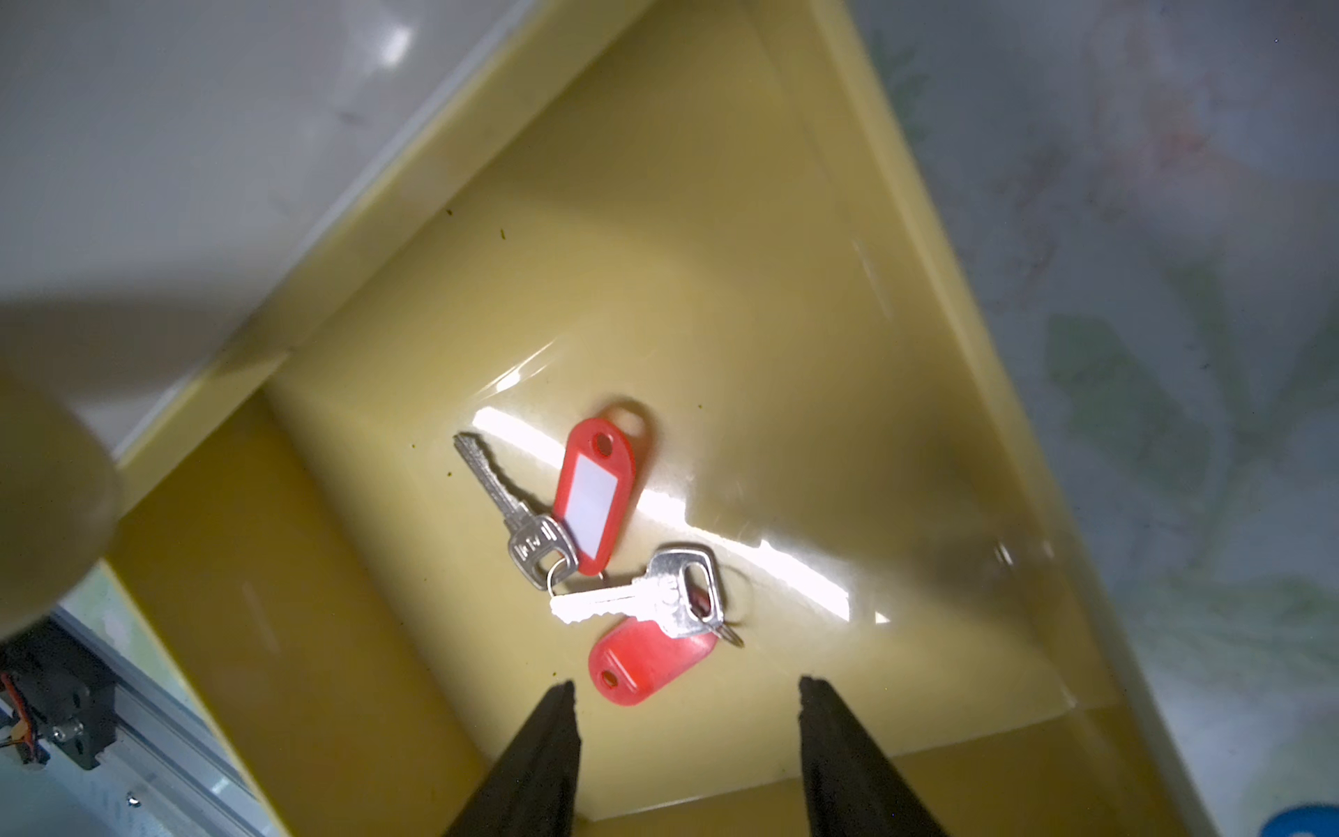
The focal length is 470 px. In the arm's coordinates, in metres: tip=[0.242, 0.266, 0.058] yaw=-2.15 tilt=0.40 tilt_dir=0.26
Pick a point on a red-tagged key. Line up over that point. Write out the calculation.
Red-tagged key: at (597, 475)
Where the gripper would land: (723, 590)
Error right in the image ≈ -0.034 m
Error up in the image ≈ 0.032 m
Image right, in the arm's axes = (cos(yaw), sin(yaw)) = (cos(-2.15), sin(-2.15)) = (-0.547, -0.837)
Image up, in the arm's axes = (-sin(yaw), cos(yaw)) = (0.837, -0.547)
Move = error right × image right + error up × image up = -0.034 × (-0.547, -0.837) + 0.032 × (0.837, -0.547) = (0.045, 0.011) m
New position = tip + move = (0.242, 0.266) + (0.045, 0.011) = (0.287, 0.277) m
Length of the move = √(0.045² + 0.011²) = 0.046 m
Lined up to begin with (within 0.02 m)? 0.046 ≥ 0.02, so no
